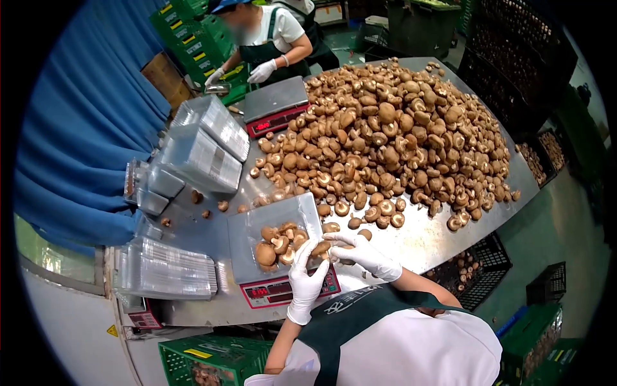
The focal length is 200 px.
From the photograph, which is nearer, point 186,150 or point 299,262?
point 299,262

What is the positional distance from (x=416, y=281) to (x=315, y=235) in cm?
29.1

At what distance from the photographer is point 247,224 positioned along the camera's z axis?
1.757 ft

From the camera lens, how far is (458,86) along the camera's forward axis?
803 millimetres

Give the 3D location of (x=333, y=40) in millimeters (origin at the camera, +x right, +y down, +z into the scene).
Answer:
(285, -2528, 2436)

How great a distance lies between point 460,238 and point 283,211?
0.60 metres

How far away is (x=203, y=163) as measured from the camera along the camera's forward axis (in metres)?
0.52

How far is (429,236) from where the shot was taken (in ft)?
1.87

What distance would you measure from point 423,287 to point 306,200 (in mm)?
389

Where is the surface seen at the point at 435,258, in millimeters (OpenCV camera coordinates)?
(390, 198, 537)

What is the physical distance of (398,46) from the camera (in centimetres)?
204.6

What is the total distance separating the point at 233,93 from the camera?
1.42 metres

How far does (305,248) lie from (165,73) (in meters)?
1.96

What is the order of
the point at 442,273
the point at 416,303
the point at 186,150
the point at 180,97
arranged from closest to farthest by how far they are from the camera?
the point at 416,303, the point at 186,150, the point at 442,273, the point at 180,97

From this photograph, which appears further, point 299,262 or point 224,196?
point 224,196

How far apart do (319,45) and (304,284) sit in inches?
67.56

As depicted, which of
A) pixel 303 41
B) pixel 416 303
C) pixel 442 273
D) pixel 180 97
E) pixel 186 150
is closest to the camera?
pixel 416 303

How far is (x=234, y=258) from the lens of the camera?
53.7 cm

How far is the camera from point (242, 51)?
79.6cm

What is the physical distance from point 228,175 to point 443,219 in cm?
78.2

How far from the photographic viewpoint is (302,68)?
0.95 metres

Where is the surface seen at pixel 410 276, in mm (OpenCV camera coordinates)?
(199, 166, 358)
